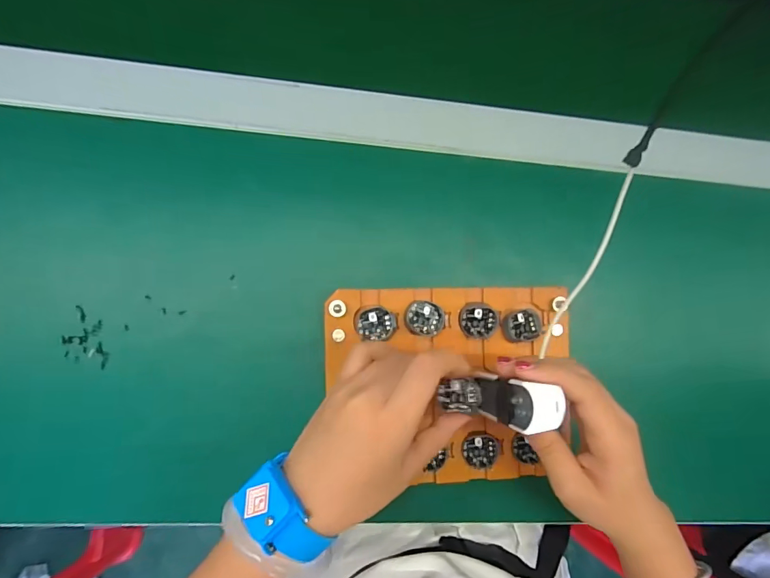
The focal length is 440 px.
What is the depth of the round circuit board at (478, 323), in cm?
33.7
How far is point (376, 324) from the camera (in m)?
0.321
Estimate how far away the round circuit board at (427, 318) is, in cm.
33.2
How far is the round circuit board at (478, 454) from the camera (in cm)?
34.0
